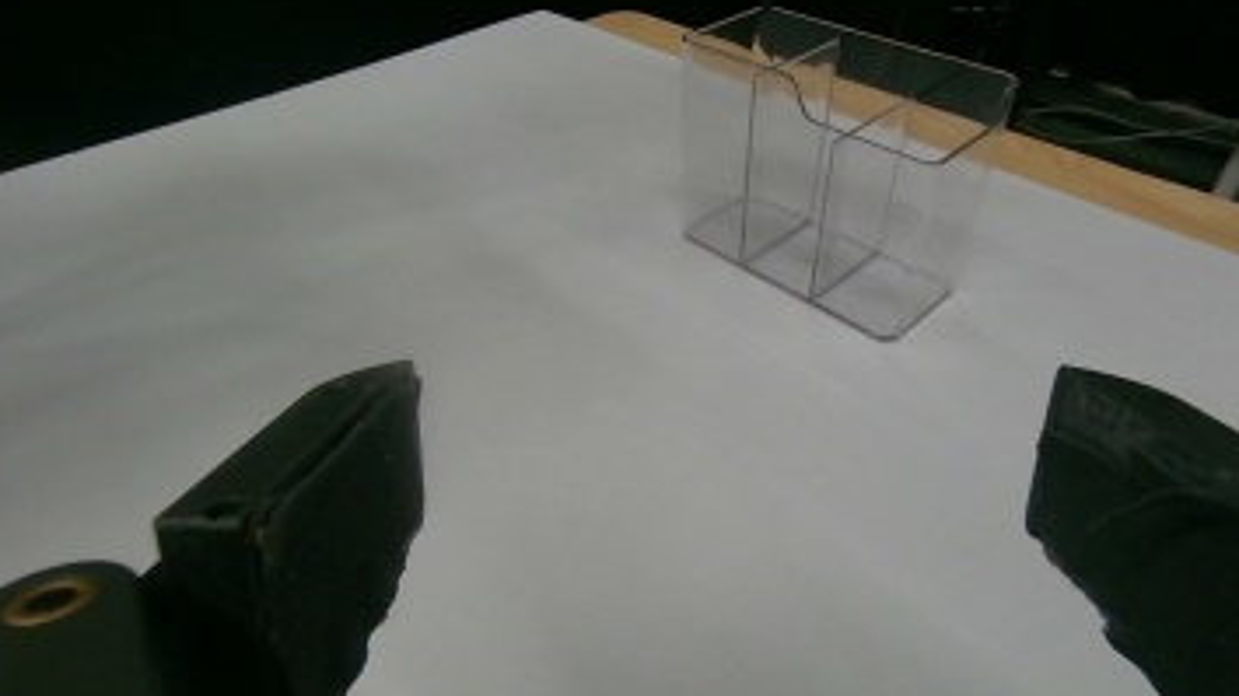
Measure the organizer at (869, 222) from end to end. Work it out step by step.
Real span ≈ 13.4 cm
Edge pixels: (683, 126), (974, 215)
Span in the image = √((974 - 683)² + (215 - 126)²) = 304 px
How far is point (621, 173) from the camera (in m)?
0.445
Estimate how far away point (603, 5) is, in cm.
127.2
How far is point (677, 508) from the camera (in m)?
0.269
